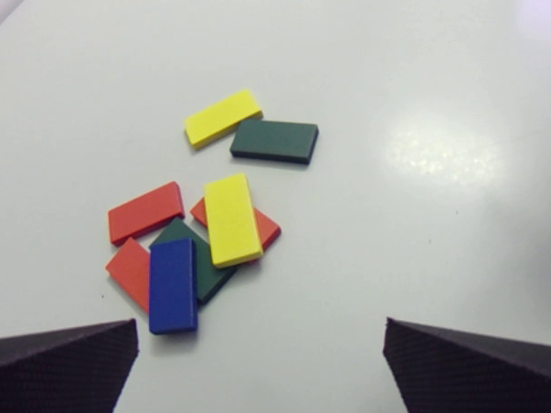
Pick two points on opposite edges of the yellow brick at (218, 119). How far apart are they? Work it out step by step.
Actual size ~ 4.2 cm
Endpoints: (187, 135), (256, 101)
Apparent size = sqrt((256 - 187)**2 + (135 - 101)**2) = 77 px
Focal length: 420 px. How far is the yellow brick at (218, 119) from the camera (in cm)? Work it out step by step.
Depth = focal length * actual size / apparent size = 420 * 4.2 / 77 = 22.9 cm
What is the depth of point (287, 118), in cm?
21.6
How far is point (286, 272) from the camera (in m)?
0.175
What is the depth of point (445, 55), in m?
0.209
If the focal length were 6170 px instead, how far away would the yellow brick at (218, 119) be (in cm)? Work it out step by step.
Depth = focal length * actual size / apparent size = 6170 * 4.2 / 77 = 336.5 cm
